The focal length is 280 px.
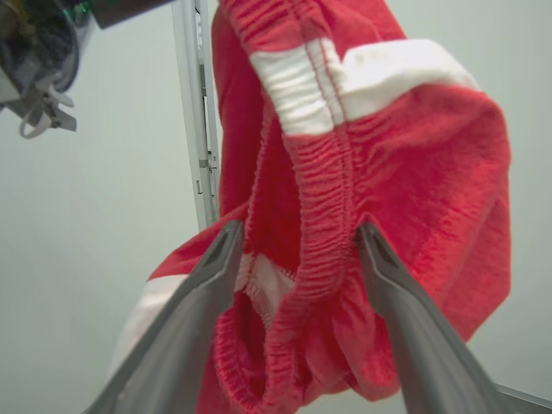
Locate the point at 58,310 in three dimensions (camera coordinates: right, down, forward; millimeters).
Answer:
(-376, 180, 495)

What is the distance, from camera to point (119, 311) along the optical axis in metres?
0.593

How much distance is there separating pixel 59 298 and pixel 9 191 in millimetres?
194

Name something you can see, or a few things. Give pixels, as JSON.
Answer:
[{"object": "hanging clothing", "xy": [411, 172]}]

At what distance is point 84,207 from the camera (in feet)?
1.652

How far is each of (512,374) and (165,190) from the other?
0.837 meters

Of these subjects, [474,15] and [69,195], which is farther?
[69,195]

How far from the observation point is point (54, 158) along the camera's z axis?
462mm

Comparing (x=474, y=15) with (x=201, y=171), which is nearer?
(x=474, y=15)

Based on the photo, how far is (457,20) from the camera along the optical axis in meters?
0.418

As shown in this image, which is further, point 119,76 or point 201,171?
point 201,171

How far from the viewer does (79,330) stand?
0.529 metres

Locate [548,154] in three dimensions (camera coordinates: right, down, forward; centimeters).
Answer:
(44.3, -8.6, 42.2)

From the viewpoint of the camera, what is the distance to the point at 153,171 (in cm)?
60.4

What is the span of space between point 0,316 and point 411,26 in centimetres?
80.6

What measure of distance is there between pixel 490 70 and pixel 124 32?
2.030 ft

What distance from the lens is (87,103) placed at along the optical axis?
0.477 m

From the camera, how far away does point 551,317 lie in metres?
0.480
